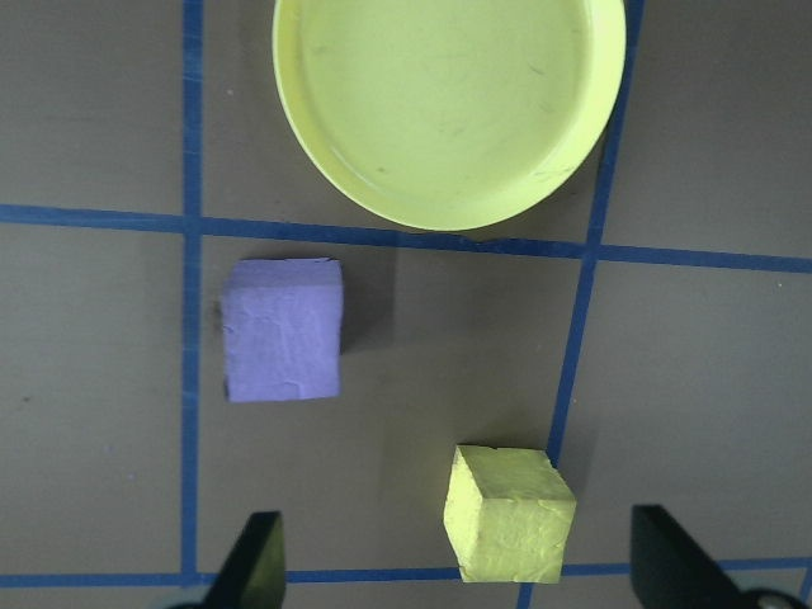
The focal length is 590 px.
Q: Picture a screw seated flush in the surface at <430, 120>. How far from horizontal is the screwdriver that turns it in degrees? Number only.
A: 89
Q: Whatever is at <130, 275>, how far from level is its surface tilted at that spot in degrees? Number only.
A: 0
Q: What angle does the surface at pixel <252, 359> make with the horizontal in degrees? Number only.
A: 4
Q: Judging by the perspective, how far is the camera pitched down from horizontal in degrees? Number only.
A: 72
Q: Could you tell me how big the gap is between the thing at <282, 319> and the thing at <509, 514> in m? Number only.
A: 0.10
